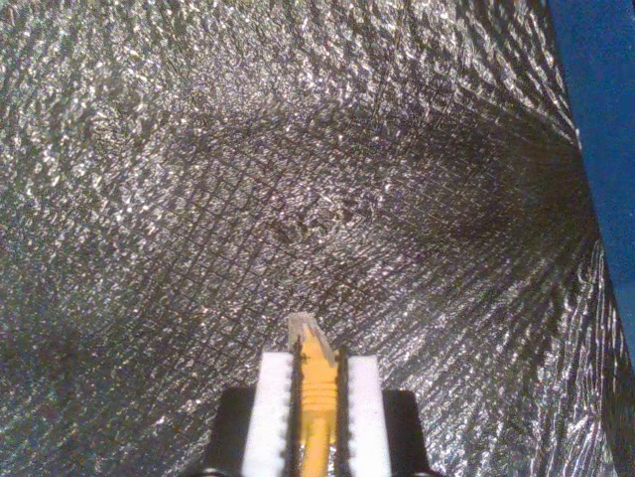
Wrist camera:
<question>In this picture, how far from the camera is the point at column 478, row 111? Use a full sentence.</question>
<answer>From the viewpoint of this photo, the point at column 478, row 111 is 33.4 cm away.</answer>
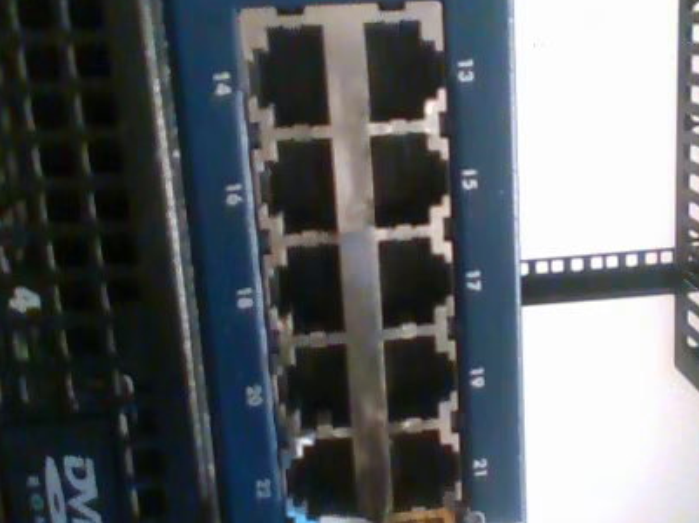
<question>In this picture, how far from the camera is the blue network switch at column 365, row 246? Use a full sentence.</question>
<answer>From the viewpoint of this photo, the blue network switch at column 365, row 246 is 14.3 cm away.</answer>
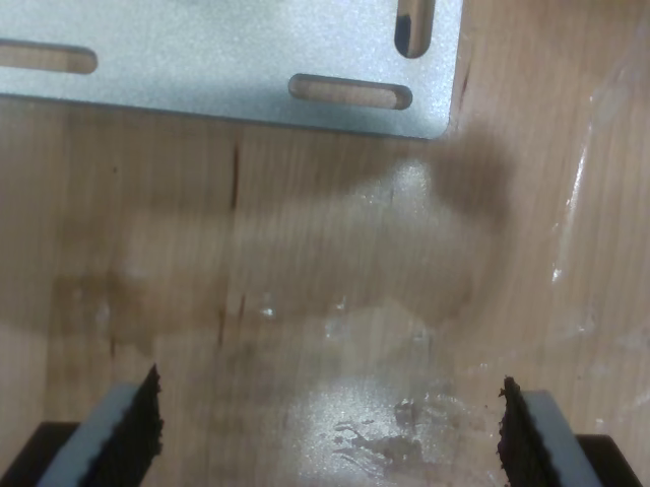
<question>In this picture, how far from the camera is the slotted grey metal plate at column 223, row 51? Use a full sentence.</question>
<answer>From the viewpoint of this photo, the slotted grey metal plate at column 223, row 51 is 15.3 cm away.</answer>
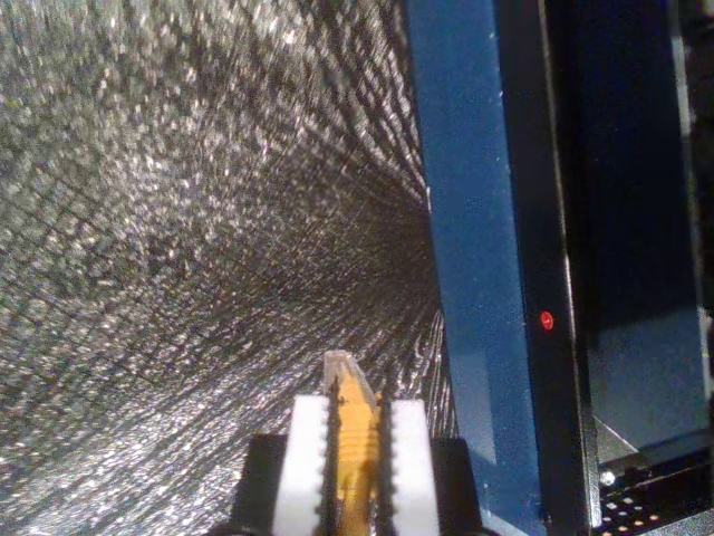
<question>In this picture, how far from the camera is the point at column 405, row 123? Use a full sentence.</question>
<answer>From the viewpoint of this photo, the point at column 405, row 123 is 33.6 cm away.</answer>
